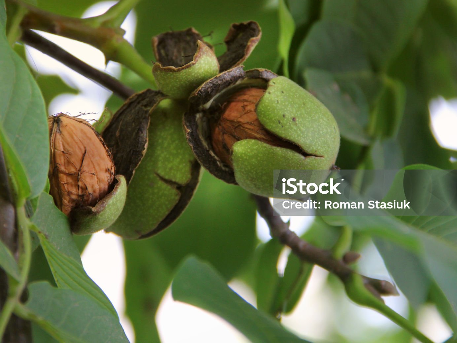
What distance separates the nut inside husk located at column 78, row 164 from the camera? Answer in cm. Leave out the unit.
27.0
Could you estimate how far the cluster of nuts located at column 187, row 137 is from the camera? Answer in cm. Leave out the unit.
28.9
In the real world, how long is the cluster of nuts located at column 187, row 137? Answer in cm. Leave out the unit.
10.8
